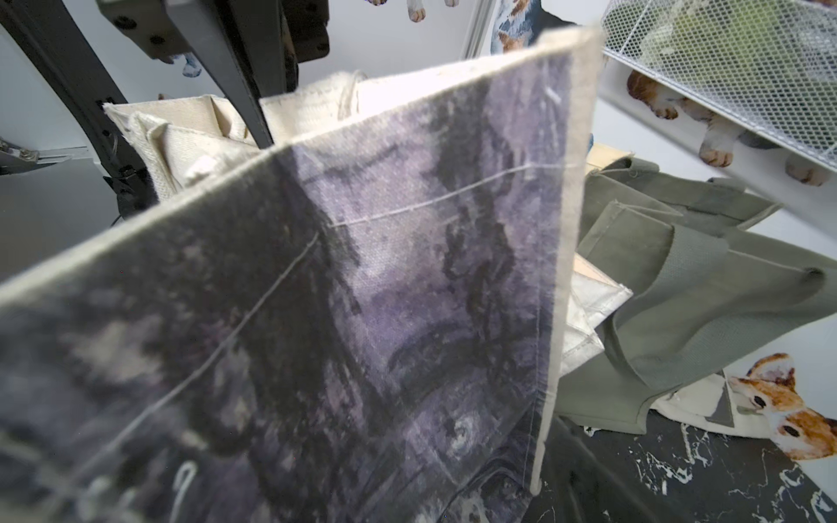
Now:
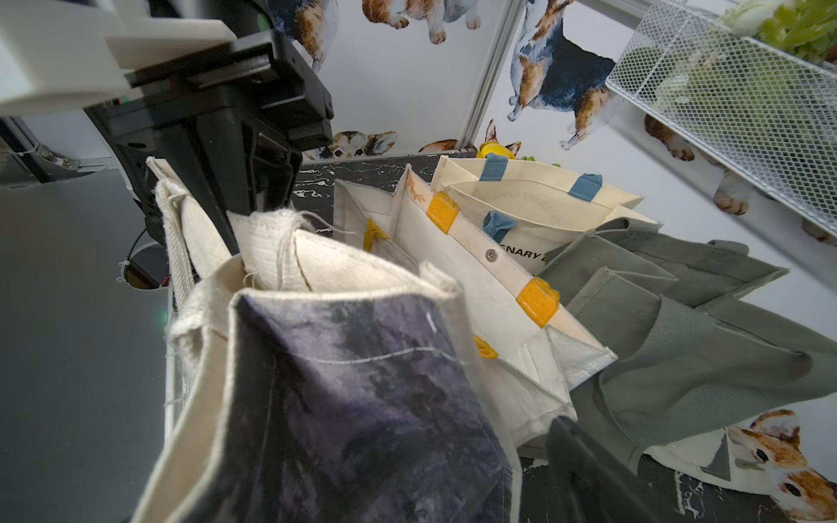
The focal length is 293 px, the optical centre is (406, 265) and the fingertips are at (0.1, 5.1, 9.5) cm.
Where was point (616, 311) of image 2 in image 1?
[627, 249]
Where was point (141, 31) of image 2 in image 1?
out of view
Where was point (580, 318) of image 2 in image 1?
[591, 260]
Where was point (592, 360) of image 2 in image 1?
[607, 300]
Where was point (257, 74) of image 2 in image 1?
out of view
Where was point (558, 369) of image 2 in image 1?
[577, 306]
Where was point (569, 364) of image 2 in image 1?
[583, 306]
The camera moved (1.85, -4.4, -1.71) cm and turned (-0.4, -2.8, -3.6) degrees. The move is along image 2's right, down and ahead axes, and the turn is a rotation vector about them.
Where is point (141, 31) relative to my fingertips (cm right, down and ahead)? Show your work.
Same point in image 1: out of view, so can't triangulate
Depth ≈ 9.6 cm
Right of the camera ≈ -8.7 cm
Down from the camera ≈ -7.2 cm
Offset = (right, down, depth) - fingertips = (-8.7, -7.2, 9.6) - (0.1, 5.1, 9.5) = (-8.8, -12.3, 0.1) cm
Between the fingers? no
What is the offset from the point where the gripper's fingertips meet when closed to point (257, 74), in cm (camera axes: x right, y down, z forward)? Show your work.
Same point in image 1: out of view, so can't triangulate
Depth ≈ 13.5 cm
Right of the camera ≈ -6.9 cm
Down from the camera ≈ -8.2 cm
Offset = (right, down, depth) - fingertips = (-6.9, -8.2, 13.5) - (0.1, 5.1, 9.5) = (-7.0, -13.3, 4.0) cm
Between the fingers? no
